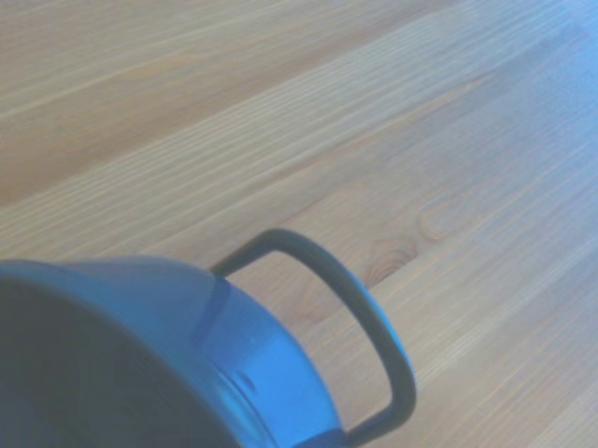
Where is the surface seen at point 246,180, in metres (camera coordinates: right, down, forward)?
(-0.023, -0.021, 0.256)

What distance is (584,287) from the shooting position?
28.3 cm

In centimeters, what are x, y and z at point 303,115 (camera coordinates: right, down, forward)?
(0.3, -5.4, 27.6)

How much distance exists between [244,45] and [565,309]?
0.20 meters

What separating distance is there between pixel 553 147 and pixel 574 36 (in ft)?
0.28

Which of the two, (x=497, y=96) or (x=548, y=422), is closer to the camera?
(x=548, y=422)

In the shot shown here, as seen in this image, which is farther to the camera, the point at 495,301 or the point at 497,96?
the point at 497,96

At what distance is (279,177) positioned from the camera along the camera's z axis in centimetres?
26.1

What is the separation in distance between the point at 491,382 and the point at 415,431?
0.142 ft

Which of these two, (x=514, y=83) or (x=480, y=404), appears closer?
(x=480, y=404)

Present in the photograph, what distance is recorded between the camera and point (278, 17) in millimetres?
292

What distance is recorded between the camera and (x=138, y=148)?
24.8cm

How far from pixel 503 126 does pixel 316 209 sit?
119mm

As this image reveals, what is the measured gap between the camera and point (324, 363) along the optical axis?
23.6cm

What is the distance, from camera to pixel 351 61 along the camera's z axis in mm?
295

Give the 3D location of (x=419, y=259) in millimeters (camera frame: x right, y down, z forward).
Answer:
(56, 15, 265)

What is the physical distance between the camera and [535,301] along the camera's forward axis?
27.3 centimetres

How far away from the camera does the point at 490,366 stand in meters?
0.26

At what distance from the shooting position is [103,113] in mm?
249

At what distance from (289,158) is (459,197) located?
8.7cm

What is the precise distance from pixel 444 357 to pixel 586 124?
0.543ft
